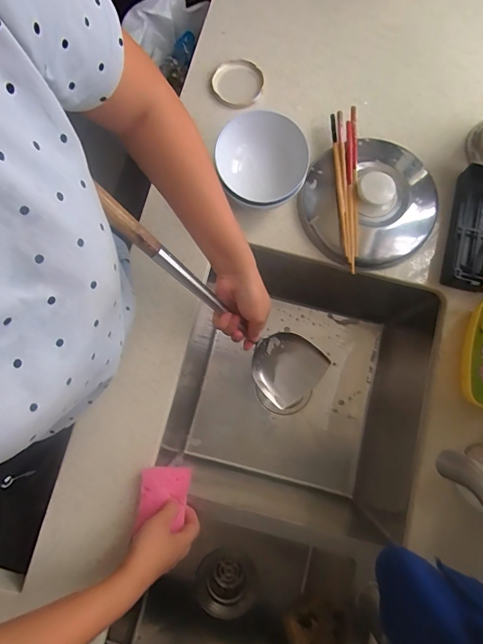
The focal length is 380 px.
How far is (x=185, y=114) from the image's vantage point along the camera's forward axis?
37.8 centimetres

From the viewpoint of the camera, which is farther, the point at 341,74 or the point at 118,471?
the point at 341,74

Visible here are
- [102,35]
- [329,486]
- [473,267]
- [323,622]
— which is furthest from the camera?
[329,486]

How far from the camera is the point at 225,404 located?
0.763 m

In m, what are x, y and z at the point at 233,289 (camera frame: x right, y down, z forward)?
(-0.010, -0.040, 0.465)

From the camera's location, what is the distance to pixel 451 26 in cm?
65.6

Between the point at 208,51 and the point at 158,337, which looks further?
the point at 208,51

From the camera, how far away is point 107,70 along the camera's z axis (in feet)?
0.979

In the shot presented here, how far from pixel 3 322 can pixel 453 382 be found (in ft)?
1.818

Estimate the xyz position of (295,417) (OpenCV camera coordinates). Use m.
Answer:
(0.105, 0.187, 0.751)

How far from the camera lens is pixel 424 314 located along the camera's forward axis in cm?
68.7

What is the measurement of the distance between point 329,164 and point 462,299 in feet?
0.935

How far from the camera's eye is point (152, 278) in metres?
0.566

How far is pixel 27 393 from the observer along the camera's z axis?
0.809 feet

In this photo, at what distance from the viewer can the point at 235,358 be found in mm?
780

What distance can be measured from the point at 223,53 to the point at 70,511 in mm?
738

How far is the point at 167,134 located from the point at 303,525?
514 millimetres

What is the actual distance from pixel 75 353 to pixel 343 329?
23.66 inches

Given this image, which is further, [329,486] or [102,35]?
[329,486]

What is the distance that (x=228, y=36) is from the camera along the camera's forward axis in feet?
2.107

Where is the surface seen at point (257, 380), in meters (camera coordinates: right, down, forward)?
(0.023, 0.084, 0.552)

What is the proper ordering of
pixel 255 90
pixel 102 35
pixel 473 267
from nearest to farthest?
pixel 102 35 < pixel 473 267 < pixel 255 90

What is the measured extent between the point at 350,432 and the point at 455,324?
0.298 metres
